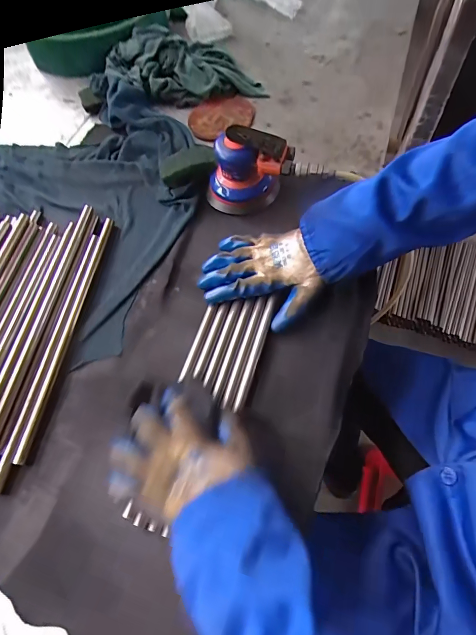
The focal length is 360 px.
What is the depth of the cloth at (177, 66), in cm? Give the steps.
Edge pixels: (119, 43), (268, 97)
Physical size ≈ 30.6 cm
Size in pixels = √((268 − 119)² + (97 − 43)²) = 158 px
Depth = focal length × physical size ÷ size in pixels = 360 × 30.6 ÷ 158 = 69.7 cm
